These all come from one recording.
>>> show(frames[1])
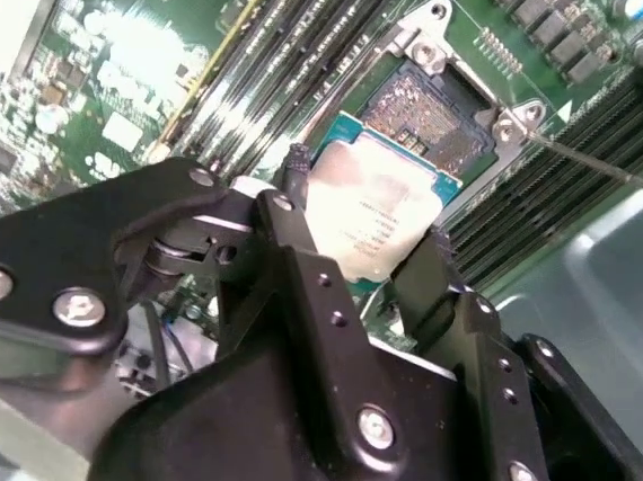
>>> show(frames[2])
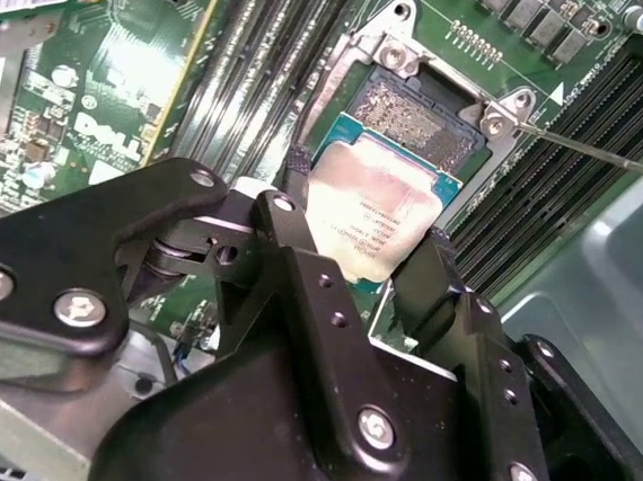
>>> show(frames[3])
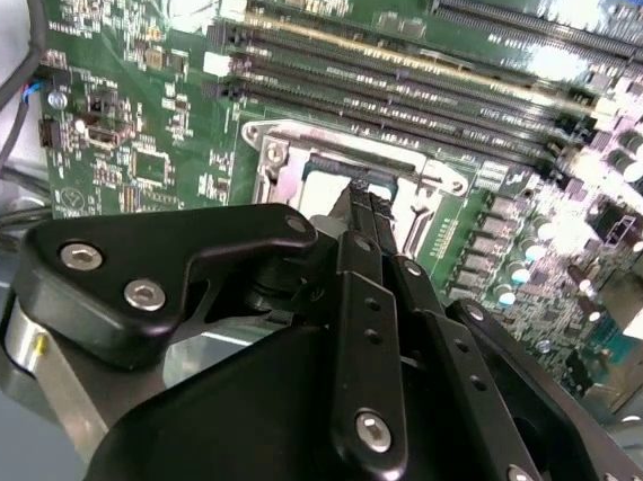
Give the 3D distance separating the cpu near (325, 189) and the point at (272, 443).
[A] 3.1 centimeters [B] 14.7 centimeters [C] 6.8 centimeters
[B]
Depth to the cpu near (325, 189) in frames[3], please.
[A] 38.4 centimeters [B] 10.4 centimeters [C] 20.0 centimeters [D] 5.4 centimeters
[C]
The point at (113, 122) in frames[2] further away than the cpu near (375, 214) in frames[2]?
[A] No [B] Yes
[B]
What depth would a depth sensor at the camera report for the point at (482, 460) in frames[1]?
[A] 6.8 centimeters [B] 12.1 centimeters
[A]
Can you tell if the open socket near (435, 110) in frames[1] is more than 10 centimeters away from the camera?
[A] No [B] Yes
[B]
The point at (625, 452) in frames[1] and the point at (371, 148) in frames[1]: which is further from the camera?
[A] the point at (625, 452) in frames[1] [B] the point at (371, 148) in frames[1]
[B]
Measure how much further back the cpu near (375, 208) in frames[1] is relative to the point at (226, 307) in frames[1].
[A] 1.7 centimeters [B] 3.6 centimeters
[B]
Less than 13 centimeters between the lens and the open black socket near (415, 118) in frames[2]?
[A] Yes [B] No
[B]
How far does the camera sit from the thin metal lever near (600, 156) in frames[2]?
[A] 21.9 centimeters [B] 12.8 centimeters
[B]
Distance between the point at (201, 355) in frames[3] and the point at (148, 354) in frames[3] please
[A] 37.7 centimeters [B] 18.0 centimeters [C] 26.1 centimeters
[B]
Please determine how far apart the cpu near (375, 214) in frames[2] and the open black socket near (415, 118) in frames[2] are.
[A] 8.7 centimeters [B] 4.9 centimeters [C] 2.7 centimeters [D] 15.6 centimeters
[B]
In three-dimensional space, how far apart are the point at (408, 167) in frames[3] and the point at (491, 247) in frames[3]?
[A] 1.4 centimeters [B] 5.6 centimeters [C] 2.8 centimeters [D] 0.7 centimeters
[B]
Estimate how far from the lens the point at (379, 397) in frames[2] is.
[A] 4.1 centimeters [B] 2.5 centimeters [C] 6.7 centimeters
[C]
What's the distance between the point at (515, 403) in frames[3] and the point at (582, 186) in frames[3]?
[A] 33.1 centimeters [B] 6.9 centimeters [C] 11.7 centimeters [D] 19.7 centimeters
[C]
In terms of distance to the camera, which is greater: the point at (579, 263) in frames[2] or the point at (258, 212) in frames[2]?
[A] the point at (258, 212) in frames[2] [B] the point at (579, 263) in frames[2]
[B]
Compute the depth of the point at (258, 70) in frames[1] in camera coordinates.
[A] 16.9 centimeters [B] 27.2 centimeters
[A]
